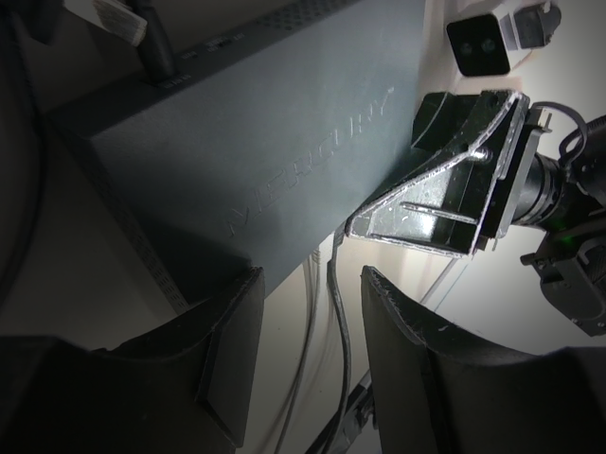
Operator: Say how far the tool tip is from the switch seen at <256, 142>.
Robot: 58 mm
